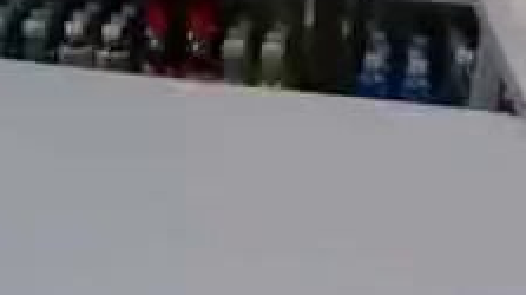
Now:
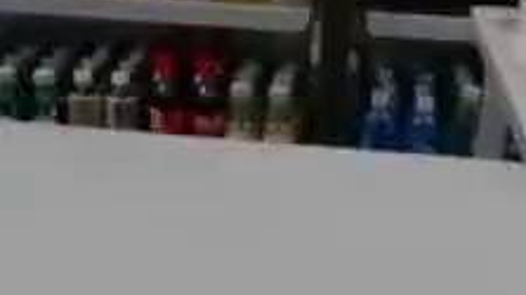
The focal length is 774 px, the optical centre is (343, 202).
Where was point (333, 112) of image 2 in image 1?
[326, 73]
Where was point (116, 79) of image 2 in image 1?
[108, 32]
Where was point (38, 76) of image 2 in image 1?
[28, 27]
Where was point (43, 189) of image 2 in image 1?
[40, 126]
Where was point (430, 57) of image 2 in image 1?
[425, 20]
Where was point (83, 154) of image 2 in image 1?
[80, 94]
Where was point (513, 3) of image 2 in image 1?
out of view
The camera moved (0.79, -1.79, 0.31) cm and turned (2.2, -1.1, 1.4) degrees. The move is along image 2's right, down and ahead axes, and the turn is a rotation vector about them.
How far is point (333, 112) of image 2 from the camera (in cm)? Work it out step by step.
Same point in image 1: (326, 73)
Lens distortion: small
Without the rotation = (326, 73) rotated by (-2.2, 1.1, -1.4) degrees = (338, 104)
Disparity in y = 104 - 112 = -8 px, too small to triangulate
Estimated depth ≈ 129.9 cm
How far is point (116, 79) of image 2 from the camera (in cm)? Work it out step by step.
Same point in image 1: (108, 32)
Lens distortion: small
Without the rotation = (108, 32) rotated by (-2.2, 1.1, -1.4) degrees = (122, 69)
Disparity in y = 69 - 79 = -10 px
Pixels from centre = 69 - 202 = -133 px
Depth = (focal length * move down - pixels from centre * move ahead) / disparity = (774 * (-1.79) - (-133) * 0.31) / (-10) = (-1385.46 - (-41.23)) / (-10) = -1344.23 / (-10) = 134.4 cm
